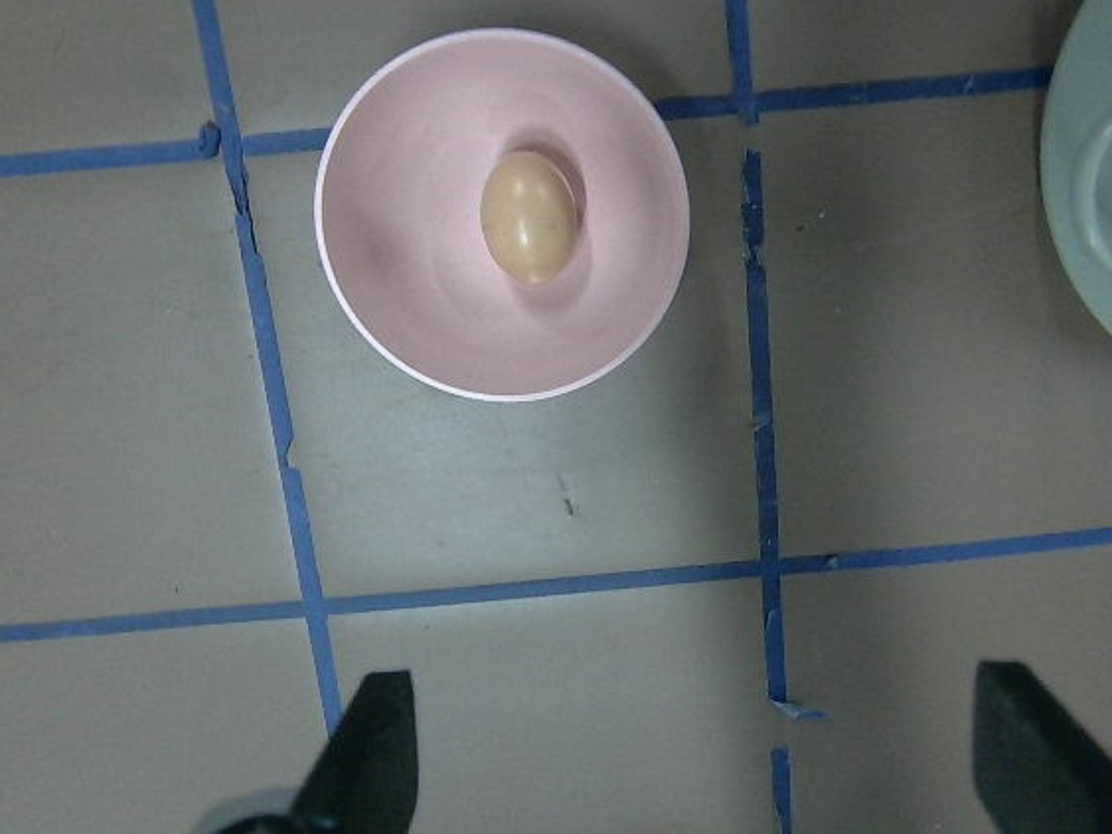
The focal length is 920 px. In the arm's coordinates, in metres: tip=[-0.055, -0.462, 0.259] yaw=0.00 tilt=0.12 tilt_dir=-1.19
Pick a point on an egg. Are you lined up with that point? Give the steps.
Egg: pixel (526, 200)
Going straight down, the gripper lands at: (619, 347)
Error right in the picture ~ -0.040 m
Error up in the picture ~ 0.074 m
Picture right, in the arm's axes = (cos(yaw), sin(yaw)) = (cos(0.00), sin(0.00)) = (1.000, 0.000)
Picture up, in the arm's axes = (-sin(yaw), cos(yaw)) = (0.000, 1.000)
Move = error right * picture right + error up * picture up = -0.040 * (1.000, 0.000) + 0.074 * (0.000, 1.000) = (-0.040, 0.074) m
Target = tip + move = (-0.055, -0.462) + (-0.040, 0.074) = (-0.095, -0.388) m
Length of the move = sqrt((-0.040)**2 + 0.074**2) = 0.084 m
Lined up (within 0.02 m)? 0.084 >= 0.02, so no
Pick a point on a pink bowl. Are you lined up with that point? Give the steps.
Pink bowl: pixel (417, 143)
Going straight down, the gripper lands at: (619, 347)
Error right in the picture ~ -0.088 m
Error up in the picture ~ 0.099 m
Picture right, in the arm's axes = (cos(yaw), sin(yaw)) = (cos(0.00), sin(0.00)) = (1.000, 0.000)
Picture up, in the arm's axes = (-sin(yaw), cos(yaw)) = (0.000, 1.000)
Move = error right * picture right + error up * picture up = -0.088 * (1.000, 0.000) + 0.099 * (0.000, 1.000) = (-0.088, 0.099) m
Target = tip + move = (-0.055, -0.462) + (-0.088, 0.099) = (-0.143, -0.363) m
Length of the move = sqrt((-0.088)**2 + 0.099**2) = 0.132 m
Lined up (within 0.02 m)? 0.132 >= 0.02, so no
